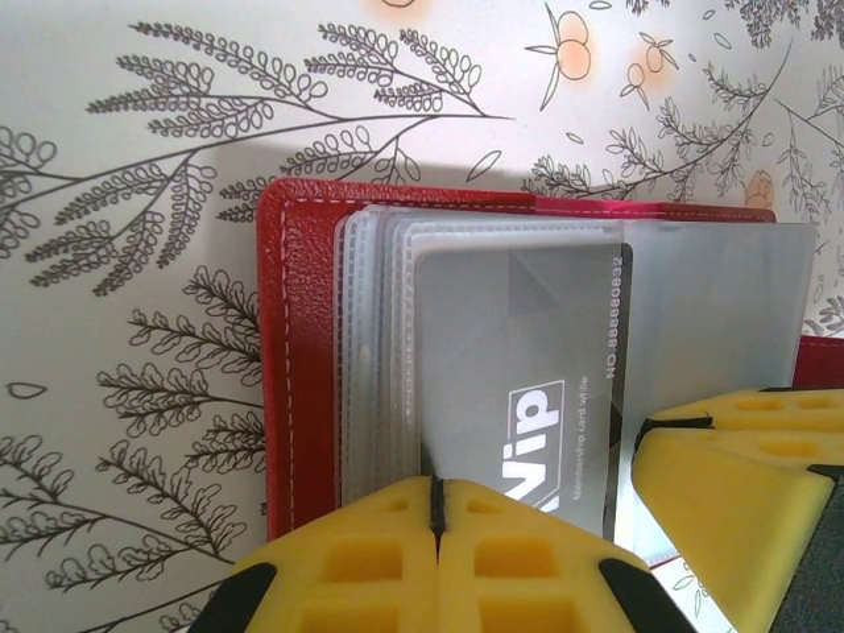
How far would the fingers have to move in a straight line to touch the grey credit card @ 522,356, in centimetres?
about 3.2 cm
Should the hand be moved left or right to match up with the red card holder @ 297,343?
left
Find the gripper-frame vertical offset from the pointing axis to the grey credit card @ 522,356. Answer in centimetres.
up by 2.1 cm
